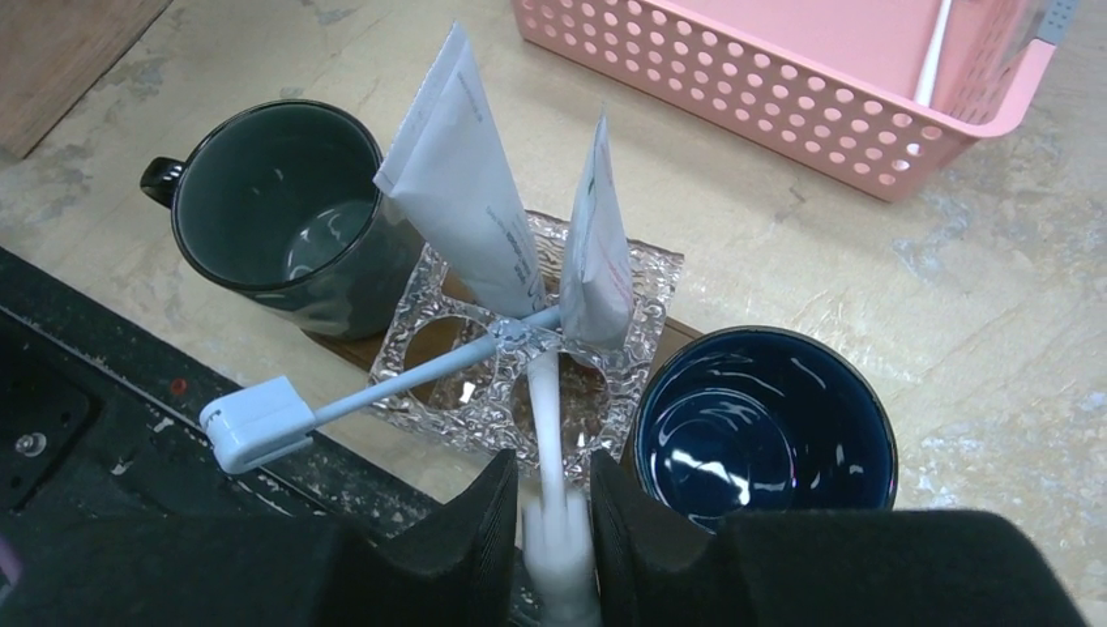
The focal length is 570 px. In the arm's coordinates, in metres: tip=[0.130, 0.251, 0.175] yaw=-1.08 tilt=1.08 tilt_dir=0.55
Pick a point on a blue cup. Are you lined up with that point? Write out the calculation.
Blue cup: pixel (763, 430)
Going straight down, the gripper lands at: (571, 476)
Offset right in the image ≈ 0.086 m
Offset up in the image ≈ 0.025 m
Image right, in the arm's axes = (cos(yaw), sin(yaw)) = (cos(-1.08), sin(-1.08)) = (0.471, -0.882)
Image up, in the arm's axes = (-sin(yaw), cos(yaw)) = (0.882, 0.471)
Move = offset right × image right + offset up × image up = 0.086 × (0.471, -0.882) + 0.025 × (0.882, 0.471) = (0.063, -0.064) m
Goal = tip + move = (0.130, 0.251) + (0.063, -0.064) = (0.193, 0.187) m
Distance to move = √(0.063² + (-0.064)²) = 0.090 m
Lined up (within 0.02 m)? 0.090 ≥ 0.02, so no
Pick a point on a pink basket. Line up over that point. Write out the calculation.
Pink basket: pixel (824, 110)
Going straight down, the gripper lands at: (571, 476)
Offset right in the image ≈ 0.132 m
Offset up in the image ≈ 0.187 m
Image right, in the arm's axes = (cos(yaw), sin(yaw)) = (cos(-1.08), sin(-1.08)) = (0.471, -0.882)
Image up, in the arm's axes = (-sin(yaw), cos(yaw)) = (0.882, 0.471)
Move = offset right × image right + offset up × image up = 0.132 × (0.471, -0.882) + 0.187 × (0.882, 0.471) = (0.227, -0.028) m
Goal = tip + move = (0.130, 0.251) + (0.227, -0.028) = (0.357, 0.223) m
Distance to move = √(0.227² + (-0.028)²) = 0.229 m
Lined up already (within 0.02 m)? 0.229 ≥ 0.02, so no
